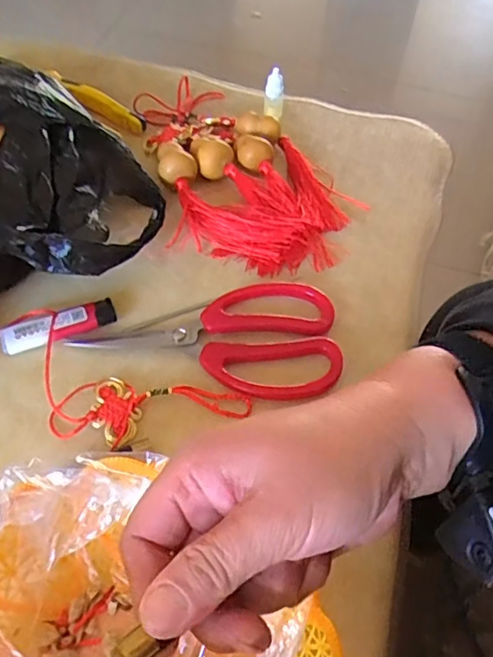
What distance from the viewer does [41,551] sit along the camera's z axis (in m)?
0.306

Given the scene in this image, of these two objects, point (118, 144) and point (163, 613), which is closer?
point (163, 613)

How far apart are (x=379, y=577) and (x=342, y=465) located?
0.149m

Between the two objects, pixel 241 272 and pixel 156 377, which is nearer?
pixel 156 377

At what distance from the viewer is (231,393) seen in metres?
0.388

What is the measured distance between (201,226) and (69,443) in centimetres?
20.8

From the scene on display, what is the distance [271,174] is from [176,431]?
248mm

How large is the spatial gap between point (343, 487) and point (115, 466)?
0.138 m

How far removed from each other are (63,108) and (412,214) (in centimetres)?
31.5

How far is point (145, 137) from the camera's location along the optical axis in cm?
54.8

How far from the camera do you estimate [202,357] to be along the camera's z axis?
405mm

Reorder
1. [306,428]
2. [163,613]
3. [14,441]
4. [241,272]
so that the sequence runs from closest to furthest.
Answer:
[163,613] < [306,428] < [14,441] < [241,272]

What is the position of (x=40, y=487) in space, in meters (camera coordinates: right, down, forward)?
(-0.102, 0.079, 0.282)

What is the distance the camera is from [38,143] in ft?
1.500

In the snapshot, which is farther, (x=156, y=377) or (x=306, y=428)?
(x=156, y=377)

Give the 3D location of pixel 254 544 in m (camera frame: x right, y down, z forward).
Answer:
(0.003, 0.077, 0.201)

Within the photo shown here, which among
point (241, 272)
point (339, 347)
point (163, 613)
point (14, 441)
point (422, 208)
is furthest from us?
point (422, 208)

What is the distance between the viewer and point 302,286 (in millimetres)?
442

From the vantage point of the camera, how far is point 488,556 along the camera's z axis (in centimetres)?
22.3

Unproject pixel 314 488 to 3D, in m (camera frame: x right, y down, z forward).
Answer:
(0.025, 0.058, 0.206)

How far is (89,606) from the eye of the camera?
12.09 inches

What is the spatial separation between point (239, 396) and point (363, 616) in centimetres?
15.3

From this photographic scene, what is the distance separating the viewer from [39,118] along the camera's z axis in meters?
0.463
